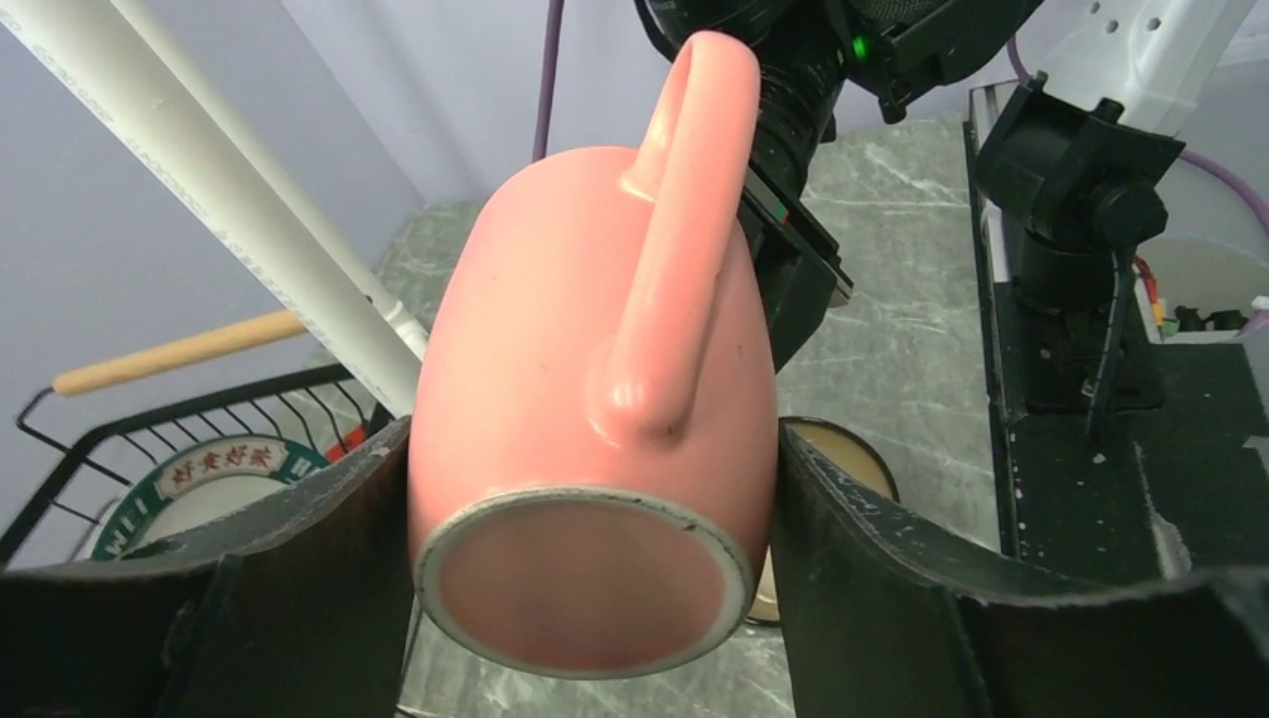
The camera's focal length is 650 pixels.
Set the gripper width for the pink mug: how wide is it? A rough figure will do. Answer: roughly 64 mm
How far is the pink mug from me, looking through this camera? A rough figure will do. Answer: roughly 96 mm
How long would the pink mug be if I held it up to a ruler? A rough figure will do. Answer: roughly 108 mm
